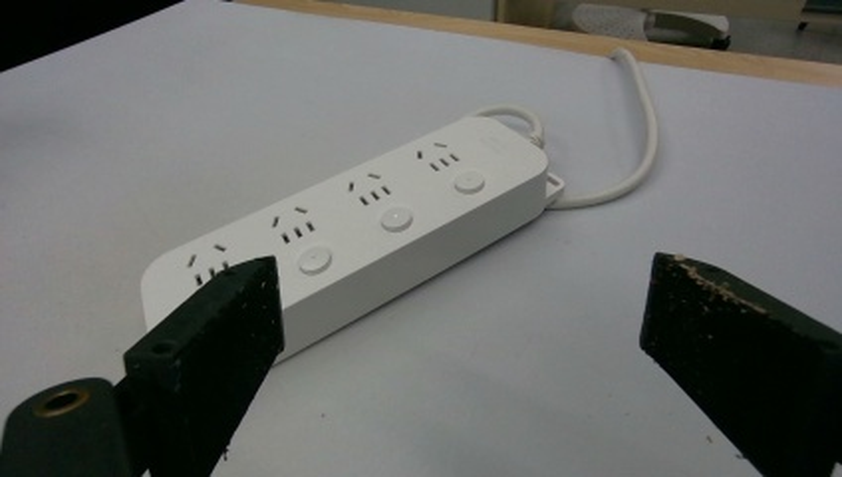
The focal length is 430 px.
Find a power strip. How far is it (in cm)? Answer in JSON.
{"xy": [372, 231], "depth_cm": 20.0}
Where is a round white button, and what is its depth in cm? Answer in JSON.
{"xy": [396, 221], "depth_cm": 20.0}
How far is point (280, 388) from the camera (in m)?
0.186
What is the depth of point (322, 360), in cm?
19.4
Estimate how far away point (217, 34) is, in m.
0.507
